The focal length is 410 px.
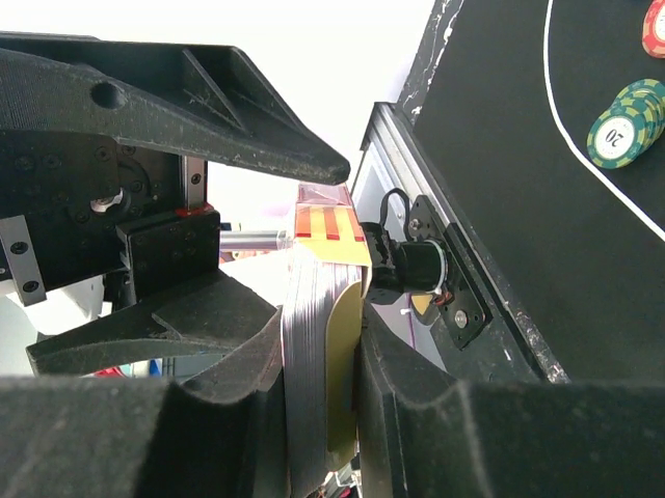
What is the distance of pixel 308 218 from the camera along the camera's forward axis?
0.425 ft

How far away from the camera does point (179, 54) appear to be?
0.506 ft

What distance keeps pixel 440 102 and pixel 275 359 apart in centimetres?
47.5

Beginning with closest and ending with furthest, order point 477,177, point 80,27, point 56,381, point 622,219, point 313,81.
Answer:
1. point 56,381
2. point 622,219
3. point 477,177
4. point 80,27
5. point 313,81

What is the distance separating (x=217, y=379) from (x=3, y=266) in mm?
144

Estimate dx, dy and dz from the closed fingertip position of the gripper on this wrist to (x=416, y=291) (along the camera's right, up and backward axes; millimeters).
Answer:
(100, -25, -336)

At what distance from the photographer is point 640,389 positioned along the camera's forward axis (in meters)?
0.033

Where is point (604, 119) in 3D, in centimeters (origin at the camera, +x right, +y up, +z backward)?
(18.4, 9.1, -27.4)

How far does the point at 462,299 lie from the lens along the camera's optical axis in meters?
0.458

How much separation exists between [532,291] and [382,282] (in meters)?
0.144

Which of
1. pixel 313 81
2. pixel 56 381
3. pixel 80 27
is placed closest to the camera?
pixel 56 381

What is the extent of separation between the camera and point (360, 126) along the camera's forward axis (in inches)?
27.32

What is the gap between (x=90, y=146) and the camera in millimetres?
157

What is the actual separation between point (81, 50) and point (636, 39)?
32.8cm

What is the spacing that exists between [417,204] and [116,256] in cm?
42.2

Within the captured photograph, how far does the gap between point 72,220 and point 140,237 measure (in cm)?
2.8

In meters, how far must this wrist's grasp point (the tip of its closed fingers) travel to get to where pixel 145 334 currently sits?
0.095

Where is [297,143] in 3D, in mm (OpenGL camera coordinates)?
(-13, 40, -147)

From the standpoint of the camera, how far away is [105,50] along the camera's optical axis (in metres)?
0.136

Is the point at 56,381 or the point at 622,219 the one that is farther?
the point at 622,219

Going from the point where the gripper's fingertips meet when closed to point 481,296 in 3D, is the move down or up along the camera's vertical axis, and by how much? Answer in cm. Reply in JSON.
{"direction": "down", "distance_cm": 2.7}

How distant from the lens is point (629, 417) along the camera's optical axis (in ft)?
0.103

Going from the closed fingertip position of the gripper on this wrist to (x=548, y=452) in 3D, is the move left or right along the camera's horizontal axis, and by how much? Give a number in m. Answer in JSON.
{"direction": "right", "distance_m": 0.021}

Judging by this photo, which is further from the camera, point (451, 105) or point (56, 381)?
point (451, 105)

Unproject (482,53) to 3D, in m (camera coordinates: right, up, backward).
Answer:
(0.156, 0.208, -0.421)

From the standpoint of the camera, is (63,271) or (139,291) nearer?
(63,271)

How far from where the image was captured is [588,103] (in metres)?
0.306
